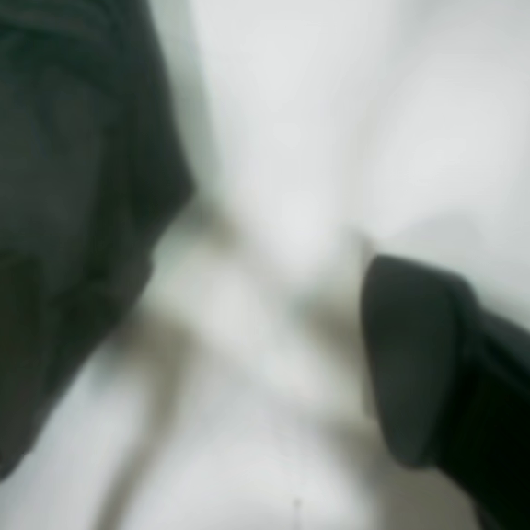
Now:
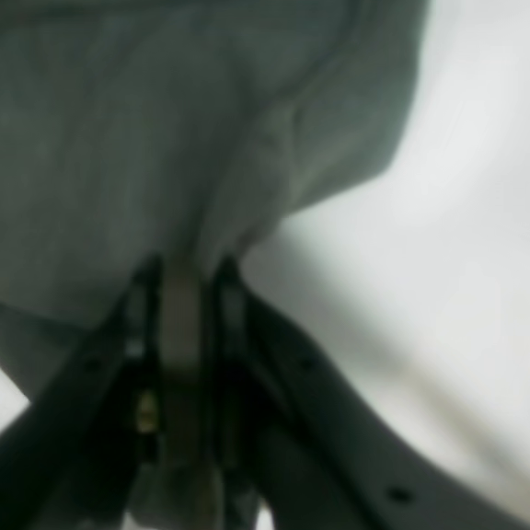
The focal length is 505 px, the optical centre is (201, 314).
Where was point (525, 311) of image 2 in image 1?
[264, 270]
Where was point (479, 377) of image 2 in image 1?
[236, 322]
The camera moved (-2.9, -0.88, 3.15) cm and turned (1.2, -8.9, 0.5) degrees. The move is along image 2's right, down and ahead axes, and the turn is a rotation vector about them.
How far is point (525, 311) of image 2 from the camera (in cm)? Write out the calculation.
Match in image 1: (264, 270)
Lens distortion: small
Corrected for the turn = (264, 270) rotated by (-1.2, 8.9, -0.5) degrees = (345, 278)
Parallax in x = 345 - 525 = -180 px
Pixels from centre = 345 - 201 = 144 px
Depth = (focal length * move right - pixels from centre * move ahead) / parallax = (505 * (-2.9) - 144 * 3.15) / (-180) = (-1464.5 - 453.6) / (-180) = -1918.1 / (-180) = 10.7 cm
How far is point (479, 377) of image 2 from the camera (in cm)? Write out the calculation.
Match in image 1: (236, 322)
Lens distortion: small
Corrected for the turn = (236, 322) rotated by (-1.2, 8.9, -0.5) degrees = (316, 332)
Parallax in x = 316 - 479 = -163 px
Pixels from centre = 316 - 201 = 115 px
Depth = (focal length * move right - pixels from centre * move ahead) / parallax = (505 * (-2.9) - 115 * 3.15) / (-163) = (-1464.5 - 362.25) / (-163) = -1826.75 / (-163) = 11.2 cm
